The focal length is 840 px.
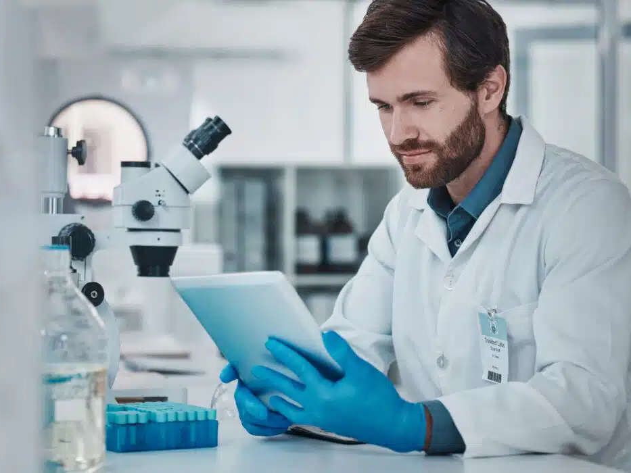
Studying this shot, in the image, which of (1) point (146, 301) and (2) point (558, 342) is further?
(1) point (146, 301)

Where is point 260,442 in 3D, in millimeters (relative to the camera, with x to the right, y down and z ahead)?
(-80, 299, 1227)

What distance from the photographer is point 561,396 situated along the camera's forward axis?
3.75ft

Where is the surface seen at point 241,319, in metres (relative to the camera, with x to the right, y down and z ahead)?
(-0.10, 0.11, 1.11)

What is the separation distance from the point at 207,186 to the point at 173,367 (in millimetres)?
3641

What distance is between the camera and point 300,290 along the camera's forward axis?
5.52 m

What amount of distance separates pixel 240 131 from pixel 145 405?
4.94 metres

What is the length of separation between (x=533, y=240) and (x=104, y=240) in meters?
0.70

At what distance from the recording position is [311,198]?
564 centimetres

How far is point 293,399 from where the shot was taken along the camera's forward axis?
1102mm

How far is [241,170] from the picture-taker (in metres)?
5.56

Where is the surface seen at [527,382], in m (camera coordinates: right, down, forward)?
(0.29, 0.20, 1.17)

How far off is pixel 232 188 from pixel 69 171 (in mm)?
4221

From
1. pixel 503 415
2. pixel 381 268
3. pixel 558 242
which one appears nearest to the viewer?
pixel 503 415

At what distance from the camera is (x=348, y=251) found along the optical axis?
5.45 m

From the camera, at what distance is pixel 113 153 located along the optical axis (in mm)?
2674

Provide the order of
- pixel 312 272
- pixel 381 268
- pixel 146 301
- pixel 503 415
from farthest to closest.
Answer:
pixel 312 272, pixel 146 301, pixel 381 268, pixel 503 415

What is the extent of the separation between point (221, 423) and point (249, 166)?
4.11 m

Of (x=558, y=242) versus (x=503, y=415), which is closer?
(x=503, y=415)

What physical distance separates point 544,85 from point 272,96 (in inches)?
75.0

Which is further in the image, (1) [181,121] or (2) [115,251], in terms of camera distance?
(1) [181,121]

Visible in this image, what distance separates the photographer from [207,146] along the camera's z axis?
1.44 metres

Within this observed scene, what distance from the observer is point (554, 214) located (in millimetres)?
1378
